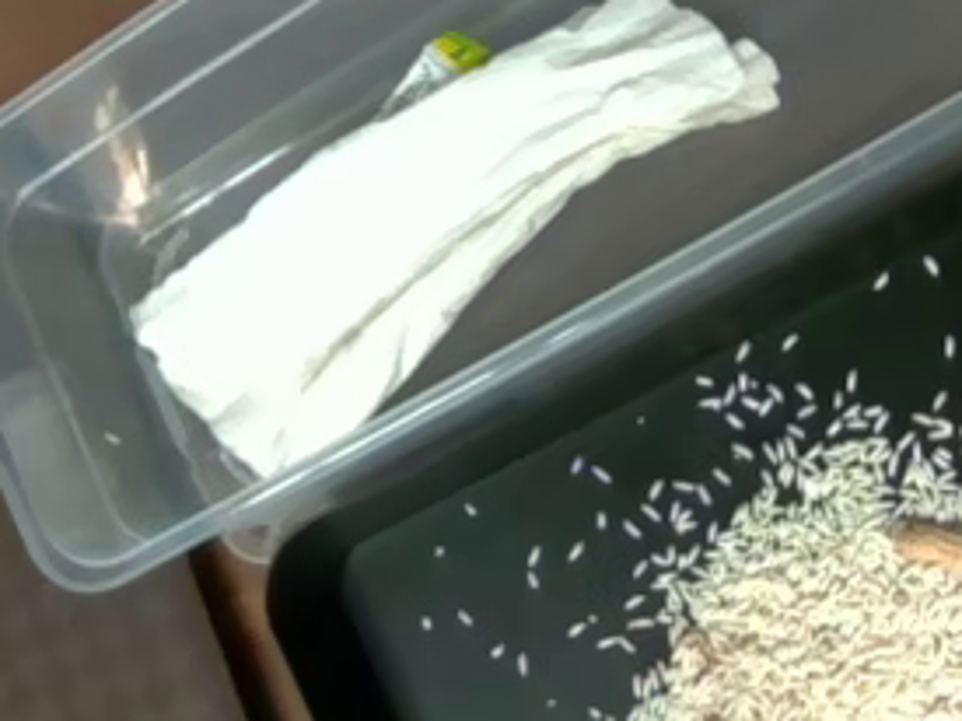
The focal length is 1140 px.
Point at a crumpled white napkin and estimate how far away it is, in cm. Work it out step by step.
Pixel: (435, 204)
Edge pixels: (187, 407), (696, 14)
Apparent size = √((696 - 187)² + (407 - 14)²) = 643 px
Actual size ≈ 19.6 cm
Depth = focal length × actual size / apparent size = 1140 × 19.6 / 643 = 34.7 cm
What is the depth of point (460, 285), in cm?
34.7
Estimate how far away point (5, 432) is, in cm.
30.1
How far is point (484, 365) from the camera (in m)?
0.282
